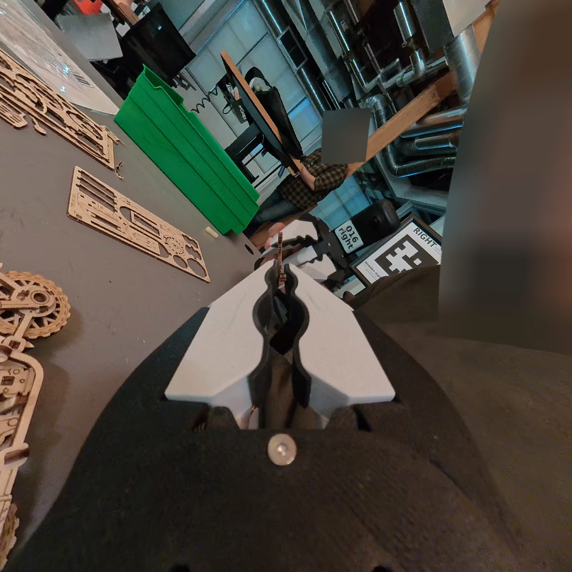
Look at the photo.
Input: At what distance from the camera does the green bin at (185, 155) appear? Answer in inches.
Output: roughly 17.3 inches
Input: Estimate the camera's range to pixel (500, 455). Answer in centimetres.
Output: roughly 19.0 centimetres
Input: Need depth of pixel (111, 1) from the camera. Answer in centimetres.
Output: roughly 195.5 centimetres
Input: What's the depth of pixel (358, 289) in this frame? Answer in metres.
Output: roughly 2.803 metres
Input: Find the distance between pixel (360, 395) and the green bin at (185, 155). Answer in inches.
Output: roughly 19.9 inches
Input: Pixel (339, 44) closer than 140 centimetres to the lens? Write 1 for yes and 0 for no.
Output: 0
